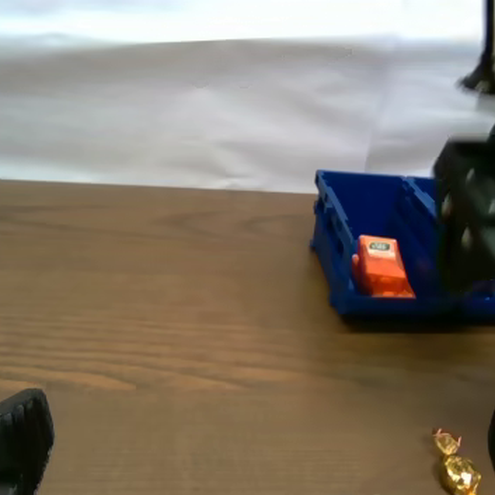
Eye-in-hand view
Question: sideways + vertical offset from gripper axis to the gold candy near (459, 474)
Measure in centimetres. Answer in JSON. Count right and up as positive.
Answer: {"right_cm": 11.0, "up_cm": -16.1}

